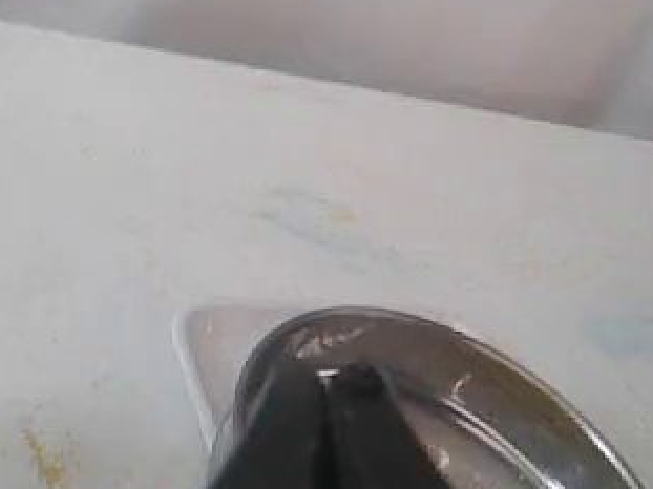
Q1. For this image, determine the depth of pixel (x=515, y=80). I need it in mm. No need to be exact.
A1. Roughly 919 millimeters

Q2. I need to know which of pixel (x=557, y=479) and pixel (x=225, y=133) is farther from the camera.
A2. Pixel (x=225, y=133)

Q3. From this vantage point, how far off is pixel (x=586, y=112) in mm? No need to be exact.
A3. Roughly 968 millimeters

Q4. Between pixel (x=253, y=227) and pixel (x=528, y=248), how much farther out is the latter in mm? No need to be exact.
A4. Roughly 111 millimeters

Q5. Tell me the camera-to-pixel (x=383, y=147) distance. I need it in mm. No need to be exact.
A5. Roughly 752 millimeters

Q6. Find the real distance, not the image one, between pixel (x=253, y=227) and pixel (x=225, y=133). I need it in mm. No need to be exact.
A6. Roughly 99 millimeters

